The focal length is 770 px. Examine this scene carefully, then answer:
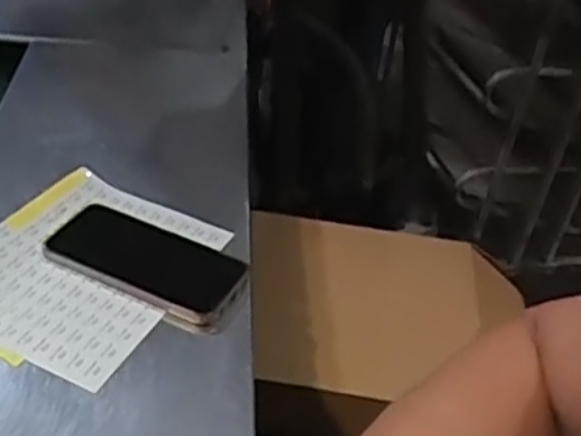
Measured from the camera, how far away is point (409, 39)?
115.8 centimetres

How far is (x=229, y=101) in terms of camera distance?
0.852 m

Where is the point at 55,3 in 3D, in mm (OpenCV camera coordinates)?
(-301, -276, 985)

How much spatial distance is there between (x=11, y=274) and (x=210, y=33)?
436 millimetres

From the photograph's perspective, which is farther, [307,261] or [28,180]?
[307,261]

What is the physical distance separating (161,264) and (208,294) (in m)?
0.049

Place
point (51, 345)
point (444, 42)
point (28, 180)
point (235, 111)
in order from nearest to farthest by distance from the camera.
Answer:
point (51, 345) → point (28, 180) → point (235, 111) → point (444, 42)

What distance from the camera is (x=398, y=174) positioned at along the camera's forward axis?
1208mm

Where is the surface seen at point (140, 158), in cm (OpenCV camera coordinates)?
(-15.5, -6.1, 79.3)

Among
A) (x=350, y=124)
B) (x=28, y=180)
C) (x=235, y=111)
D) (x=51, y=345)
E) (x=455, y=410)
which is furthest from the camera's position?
(x=350, y=124)

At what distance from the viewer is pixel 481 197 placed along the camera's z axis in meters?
1.292

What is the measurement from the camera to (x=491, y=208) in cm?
132.0

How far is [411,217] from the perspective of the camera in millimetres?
1359

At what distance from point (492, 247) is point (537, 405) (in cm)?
106.8

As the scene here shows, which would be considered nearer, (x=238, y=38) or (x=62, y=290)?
(x=62, y=290)

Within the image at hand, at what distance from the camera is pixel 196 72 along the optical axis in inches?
35.96

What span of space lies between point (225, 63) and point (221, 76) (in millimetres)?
23

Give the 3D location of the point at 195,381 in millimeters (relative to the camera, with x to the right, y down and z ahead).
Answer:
(-69, 119, 559)

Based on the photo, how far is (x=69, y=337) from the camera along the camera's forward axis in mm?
561

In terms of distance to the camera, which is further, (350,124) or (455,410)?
(350,124)

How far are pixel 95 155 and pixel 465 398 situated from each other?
49.5 cm

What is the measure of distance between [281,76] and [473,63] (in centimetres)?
39.6

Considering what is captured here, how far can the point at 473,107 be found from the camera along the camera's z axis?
46.83 inches
